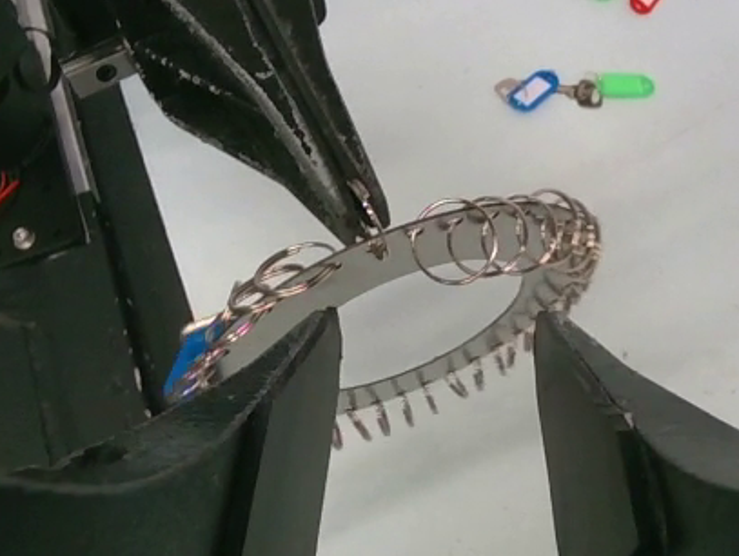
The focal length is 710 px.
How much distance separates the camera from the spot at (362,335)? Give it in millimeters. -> It's 467 mm away.
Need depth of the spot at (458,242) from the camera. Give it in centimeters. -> It's roughly 17.9 cm from the lens.
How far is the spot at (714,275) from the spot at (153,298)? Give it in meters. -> I'd say 0.383 m.
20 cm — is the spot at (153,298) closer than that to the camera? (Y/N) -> N
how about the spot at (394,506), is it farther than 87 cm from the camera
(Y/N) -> N
